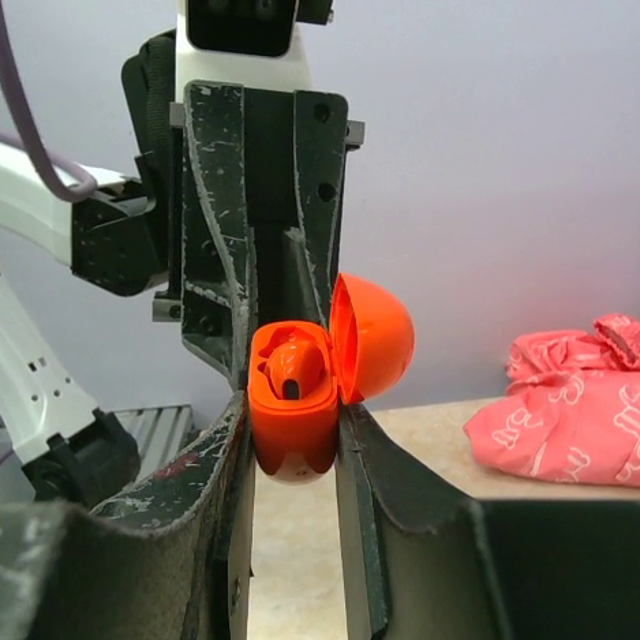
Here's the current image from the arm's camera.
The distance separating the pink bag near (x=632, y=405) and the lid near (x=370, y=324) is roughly 21.8 in.
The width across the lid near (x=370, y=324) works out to 0.8 in.
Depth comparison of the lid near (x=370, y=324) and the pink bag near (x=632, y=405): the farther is the pink bag.
